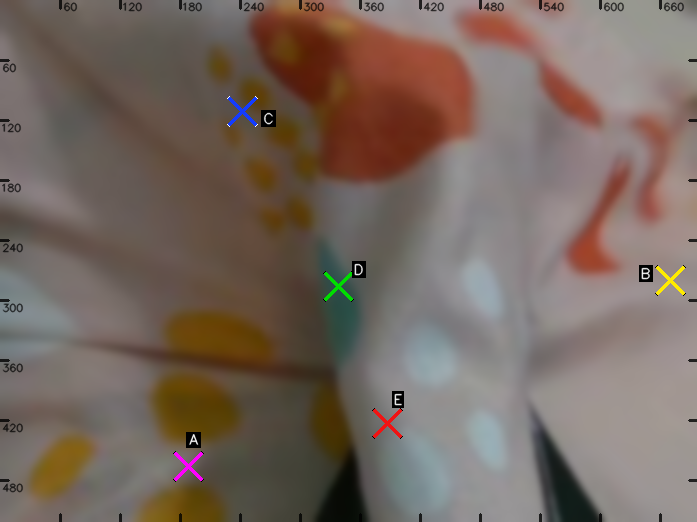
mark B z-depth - 15.1 cm
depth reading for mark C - 10.3 cm
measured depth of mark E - 7.0 cm
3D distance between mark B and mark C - 9.8 cm
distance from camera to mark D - 8.1 cm
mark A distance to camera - 9.9 cm
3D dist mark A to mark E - 4.0 cm
